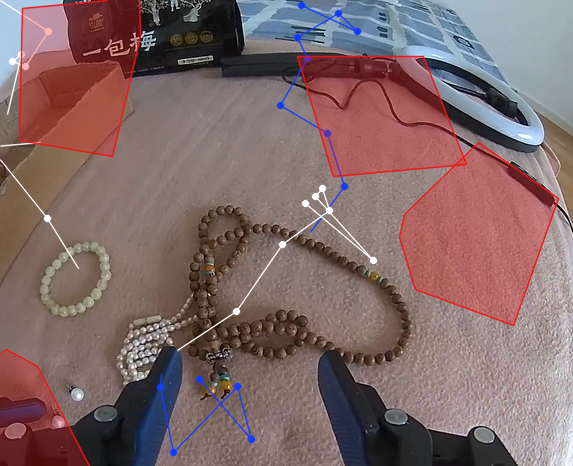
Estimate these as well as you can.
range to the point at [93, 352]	16.3cm.
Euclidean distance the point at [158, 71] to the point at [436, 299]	41.7cm.
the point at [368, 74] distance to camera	36.9cm.
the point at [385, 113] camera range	32.7cm.
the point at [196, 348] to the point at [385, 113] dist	30.3cm.
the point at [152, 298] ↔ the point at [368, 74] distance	36.5cm.
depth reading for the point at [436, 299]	19.9cm.
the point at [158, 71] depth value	37.0cm.
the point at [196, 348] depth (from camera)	16.7cm.
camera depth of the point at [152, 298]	18.8cm.
